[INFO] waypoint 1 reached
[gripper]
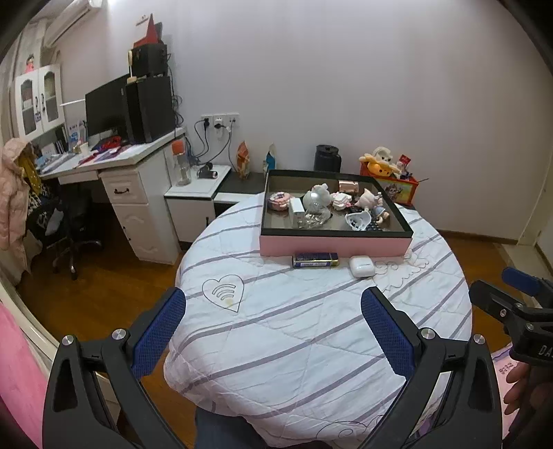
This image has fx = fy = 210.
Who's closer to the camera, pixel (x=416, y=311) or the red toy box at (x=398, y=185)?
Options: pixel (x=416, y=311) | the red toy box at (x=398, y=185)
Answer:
pixel (x=416, y=311)
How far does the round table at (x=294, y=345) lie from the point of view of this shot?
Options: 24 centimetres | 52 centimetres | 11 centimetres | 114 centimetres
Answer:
24 centimetres
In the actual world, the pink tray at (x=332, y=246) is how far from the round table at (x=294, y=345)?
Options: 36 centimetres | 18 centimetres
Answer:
18 centimetres
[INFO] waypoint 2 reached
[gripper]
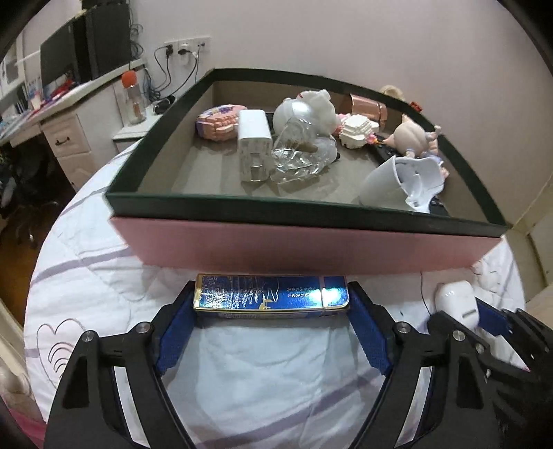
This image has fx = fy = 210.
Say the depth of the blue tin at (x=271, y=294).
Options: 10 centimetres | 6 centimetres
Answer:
10 centimetres
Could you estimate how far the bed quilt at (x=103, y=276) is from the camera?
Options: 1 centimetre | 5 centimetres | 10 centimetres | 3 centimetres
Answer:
10 centimetres
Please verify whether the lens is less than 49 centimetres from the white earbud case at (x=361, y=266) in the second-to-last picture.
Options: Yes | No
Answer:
Yes
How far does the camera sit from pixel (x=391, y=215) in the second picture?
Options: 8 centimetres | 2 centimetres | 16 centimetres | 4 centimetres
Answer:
8 centimetres
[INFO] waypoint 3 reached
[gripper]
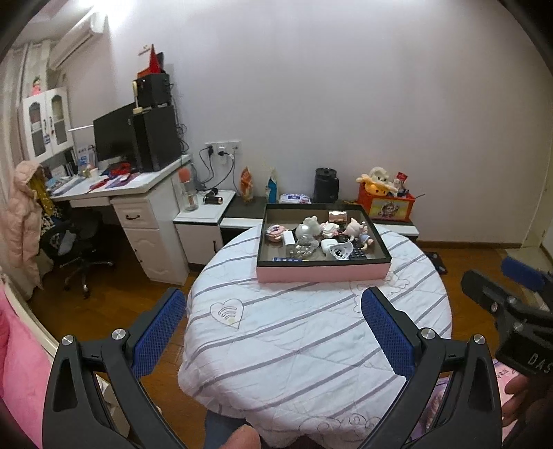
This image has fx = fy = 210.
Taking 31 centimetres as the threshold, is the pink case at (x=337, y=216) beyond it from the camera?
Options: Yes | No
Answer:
Yes
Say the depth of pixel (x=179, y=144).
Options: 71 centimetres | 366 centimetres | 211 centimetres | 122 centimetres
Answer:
122 centimetres
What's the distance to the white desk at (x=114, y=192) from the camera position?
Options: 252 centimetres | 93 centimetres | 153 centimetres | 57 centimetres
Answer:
93 centimetres
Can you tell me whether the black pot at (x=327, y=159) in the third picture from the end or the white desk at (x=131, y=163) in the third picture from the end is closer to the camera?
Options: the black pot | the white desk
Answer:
the white desk
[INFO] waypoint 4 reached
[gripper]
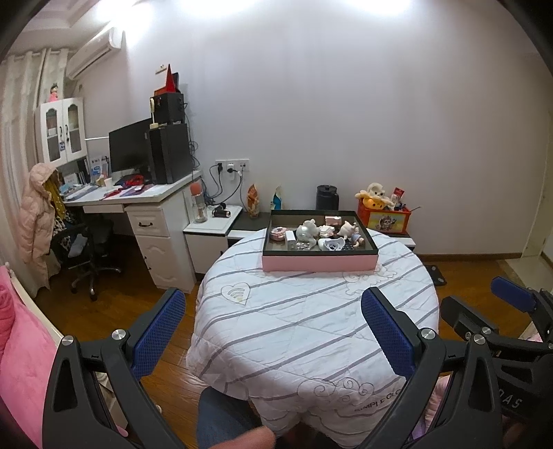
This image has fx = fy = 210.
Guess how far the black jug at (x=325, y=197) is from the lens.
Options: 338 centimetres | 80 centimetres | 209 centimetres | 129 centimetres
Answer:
129 centimetres
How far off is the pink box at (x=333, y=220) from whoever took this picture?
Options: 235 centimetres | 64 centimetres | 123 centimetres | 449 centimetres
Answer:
64 centimetres
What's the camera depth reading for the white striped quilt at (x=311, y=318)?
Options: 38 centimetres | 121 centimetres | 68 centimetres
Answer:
38 centimetres
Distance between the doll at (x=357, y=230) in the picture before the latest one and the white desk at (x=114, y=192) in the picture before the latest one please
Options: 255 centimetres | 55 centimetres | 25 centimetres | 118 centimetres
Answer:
118 centimetres
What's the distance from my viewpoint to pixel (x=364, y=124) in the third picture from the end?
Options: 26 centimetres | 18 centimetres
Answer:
18 centimetres
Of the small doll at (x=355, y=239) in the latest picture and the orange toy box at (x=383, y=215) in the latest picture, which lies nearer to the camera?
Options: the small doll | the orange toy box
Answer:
the small doll
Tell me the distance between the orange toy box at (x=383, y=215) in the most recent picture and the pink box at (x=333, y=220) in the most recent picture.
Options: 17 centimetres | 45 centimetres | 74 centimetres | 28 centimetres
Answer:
74 centimetres
